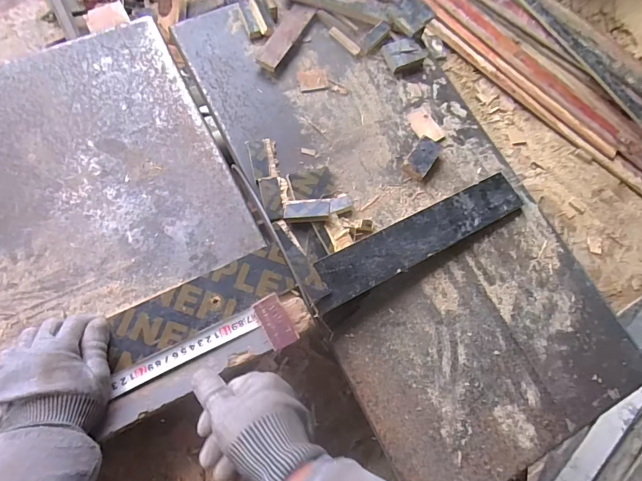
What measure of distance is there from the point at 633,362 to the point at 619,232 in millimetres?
1144

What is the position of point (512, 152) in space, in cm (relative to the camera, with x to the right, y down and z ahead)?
(71.9, -33.1, 150.3)

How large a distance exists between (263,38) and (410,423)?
615mm

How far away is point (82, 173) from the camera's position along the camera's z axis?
568 mm

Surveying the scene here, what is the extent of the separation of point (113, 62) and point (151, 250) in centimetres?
31.0

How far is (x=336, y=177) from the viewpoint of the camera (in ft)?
1.971

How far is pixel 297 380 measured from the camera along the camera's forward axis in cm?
89.3

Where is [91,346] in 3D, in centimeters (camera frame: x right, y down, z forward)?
(-25.0, 11.6, 43.7)

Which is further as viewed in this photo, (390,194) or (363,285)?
(390,194)

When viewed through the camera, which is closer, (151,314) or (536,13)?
(151,314)

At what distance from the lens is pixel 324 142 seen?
0.616 metres

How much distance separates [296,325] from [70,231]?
338 mm

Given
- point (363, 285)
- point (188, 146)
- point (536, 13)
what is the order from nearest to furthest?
1. point (363, 285)
2. point (188, 146)
3. point (536, 13)

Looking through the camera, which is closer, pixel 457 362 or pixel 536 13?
pixel 457 362

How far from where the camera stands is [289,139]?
61.1cm

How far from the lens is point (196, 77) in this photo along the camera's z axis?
2.046ft

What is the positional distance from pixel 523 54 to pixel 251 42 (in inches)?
50.09

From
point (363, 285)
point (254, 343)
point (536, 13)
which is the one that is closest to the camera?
point (254, 343)

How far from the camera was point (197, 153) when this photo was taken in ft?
1.929

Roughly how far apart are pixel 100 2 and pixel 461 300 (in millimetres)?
1319

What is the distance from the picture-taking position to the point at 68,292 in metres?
0.525

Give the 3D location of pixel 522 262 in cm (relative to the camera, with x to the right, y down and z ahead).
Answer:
(29.7, 3.2, 58.9)

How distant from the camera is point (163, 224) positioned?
55.8cm
